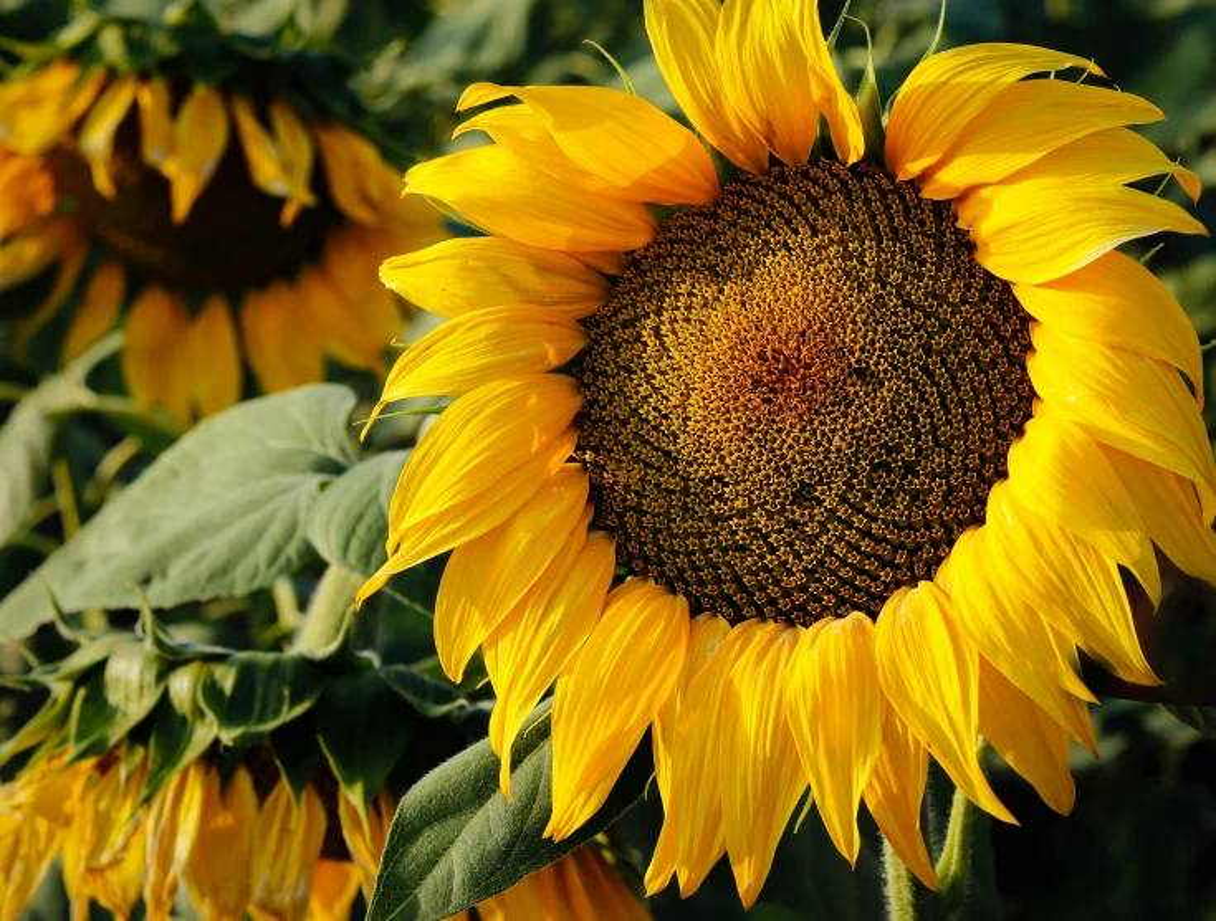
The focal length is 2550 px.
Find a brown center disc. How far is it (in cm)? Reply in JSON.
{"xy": [799, 394], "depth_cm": 82.0}
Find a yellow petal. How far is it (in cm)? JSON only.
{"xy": [758, 756], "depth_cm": 78.3}
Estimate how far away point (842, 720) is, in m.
0.774
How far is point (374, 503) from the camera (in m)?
0.916
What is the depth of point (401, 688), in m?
0.884
